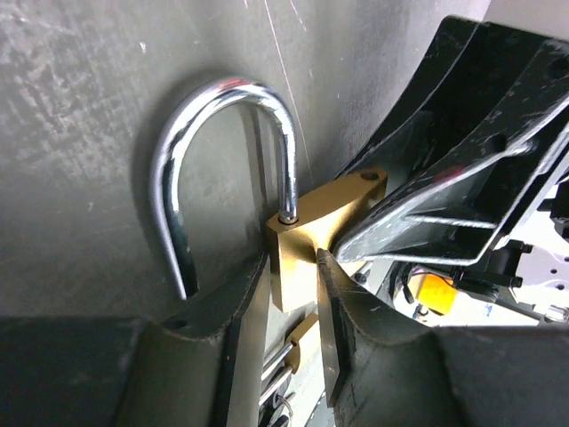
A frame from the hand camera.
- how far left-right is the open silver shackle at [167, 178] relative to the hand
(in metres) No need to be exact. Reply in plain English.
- With respect to the gripper tips, the lateral displacement of the open silver shackle at [167, 178] is 0.03 meters left.
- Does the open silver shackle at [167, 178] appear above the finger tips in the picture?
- Yes.
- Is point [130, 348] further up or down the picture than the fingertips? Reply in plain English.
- In the picture, point [130, 348] appears further down.
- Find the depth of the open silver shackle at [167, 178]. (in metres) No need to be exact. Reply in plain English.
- Measured from the camera, the open silver shackle at [167, 178] is 0.09 meters away.
